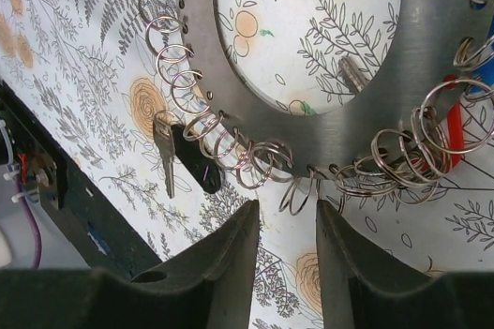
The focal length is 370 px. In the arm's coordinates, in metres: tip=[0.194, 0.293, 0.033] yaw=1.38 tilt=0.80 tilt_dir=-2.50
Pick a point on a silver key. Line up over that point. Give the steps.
Silver key: pixel (161, 128)
Spot straight below the gripper: (315, 190)
Offset right in the image ≈ -0.106 m
Offset up in the image ≈ 0.011 m
Image right, in the arm's axes = (cos(yaw), sin(yaw)) = (cos(1.38), sin(1.38)) = (0.190, 0.982)
Image up, in the arm's axes = (-sin(yaw), cos(yaw)) = (-0.982, 0.190)
Move = offset right · image right + offset up · image up = -0.106 · (0.190, 0.982) + 0.011 · (-0.982, 0.190) = (-0.031, -0.102) m
Goal = tip + move = (0.194, 0.293) + (-0.031, -0.102) = (0.163, 0.191) m
Distance to move = √((-0.031)² + (-0.102)²) = 0.107 m
Lined up already (within 0.02 m)? 0.107 ≥ 0.02, so no
